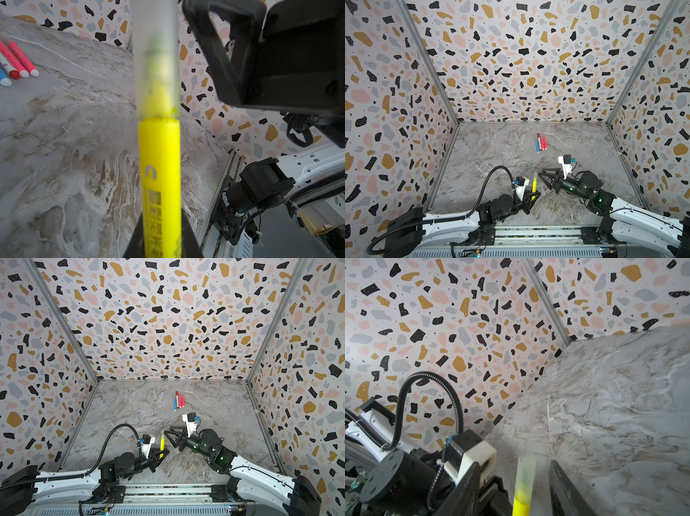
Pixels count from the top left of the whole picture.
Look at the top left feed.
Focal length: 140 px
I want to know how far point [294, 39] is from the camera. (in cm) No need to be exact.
Roughly 10 cm.
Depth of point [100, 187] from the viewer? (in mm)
Depth: 234 mm.
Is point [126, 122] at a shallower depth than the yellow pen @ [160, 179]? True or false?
false
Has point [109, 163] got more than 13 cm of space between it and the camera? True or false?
true
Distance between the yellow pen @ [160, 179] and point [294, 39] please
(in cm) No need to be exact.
Best guess: 12 cm.
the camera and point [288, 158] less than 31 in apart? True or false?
true
